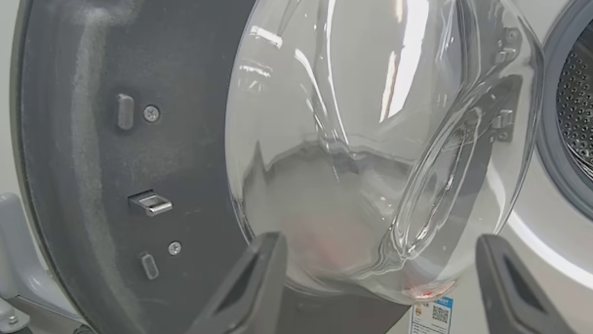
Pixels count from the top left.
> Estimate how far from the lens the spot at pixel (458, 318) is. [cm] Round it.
61 cm
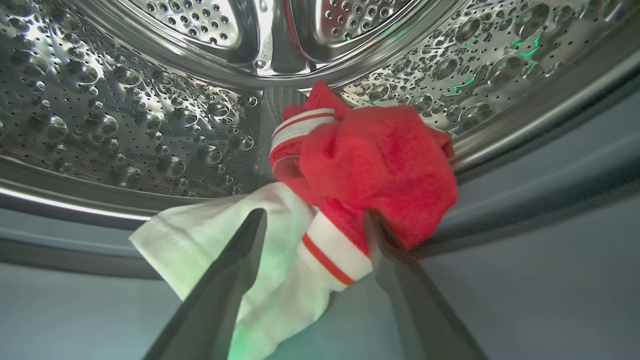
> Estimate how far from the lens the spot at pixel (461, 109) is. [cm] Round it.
25 cm
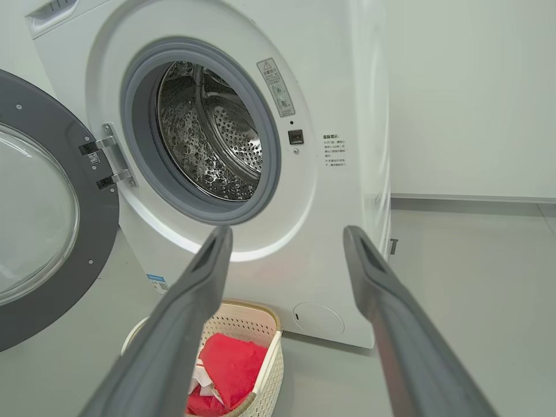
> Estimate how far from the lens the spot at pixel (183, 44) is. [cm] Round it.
42 cm
